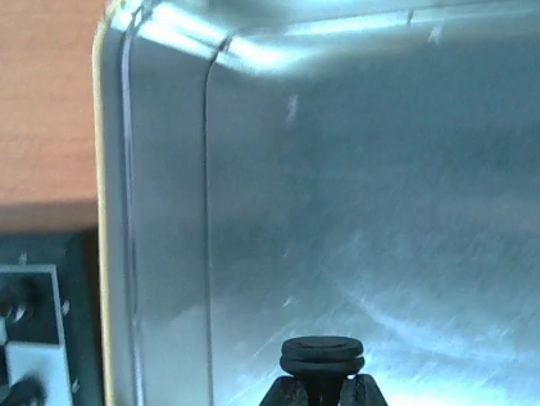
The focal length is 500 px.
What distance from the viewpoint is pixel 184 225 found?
17.4cm

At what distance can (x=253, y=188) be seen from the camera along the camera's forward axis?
18.0 centimetres

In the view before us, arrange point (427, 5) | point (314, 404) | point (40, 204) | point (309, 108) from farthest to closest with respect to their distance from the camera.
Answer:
point (40, 204)
point (309, 108)
point (427, 5)
point (314, 404)

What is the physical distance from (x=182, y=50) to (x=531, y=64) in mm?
104

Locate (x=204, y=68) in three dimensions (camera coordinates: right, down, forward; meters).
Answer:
(-0.022, -0.046, 0.178)

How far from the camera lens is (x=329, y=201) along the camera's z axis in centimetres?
16.7

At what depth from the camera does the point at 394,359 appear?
0.161 metres

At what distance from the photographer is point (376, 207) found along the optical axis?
160mm

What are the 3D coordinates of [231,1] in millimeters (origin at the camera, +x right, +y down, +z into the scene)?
(-10, -55, 140)

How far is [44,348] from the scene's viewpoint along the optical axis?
0.694 feet

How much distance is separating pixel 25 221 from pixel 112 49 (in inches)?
5.08

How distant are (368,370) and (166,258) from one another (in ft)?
0.252

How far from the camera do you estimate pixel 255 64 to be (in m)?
0.176

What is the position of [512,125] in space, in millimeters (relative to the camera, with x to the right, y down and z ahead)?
(70, -23, 140)

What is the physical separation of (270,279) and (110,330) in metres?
0.059

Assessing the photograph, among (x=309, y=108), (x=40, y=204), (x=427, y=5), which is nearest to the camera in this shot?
(x=427, y=5)

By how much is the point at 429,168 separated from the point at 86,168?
14.0 centimetres

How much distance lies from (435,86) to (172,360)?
0.398 feet

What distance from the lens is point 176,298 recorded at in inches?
6.70

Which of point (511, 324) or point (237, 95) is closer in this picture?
point (511, 324)

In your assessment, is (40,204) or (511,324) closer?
(511,324)

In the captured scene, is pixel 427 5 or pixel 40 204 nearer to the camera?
pixel 427 5

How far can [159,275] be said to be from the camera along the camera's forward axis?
0.524ft
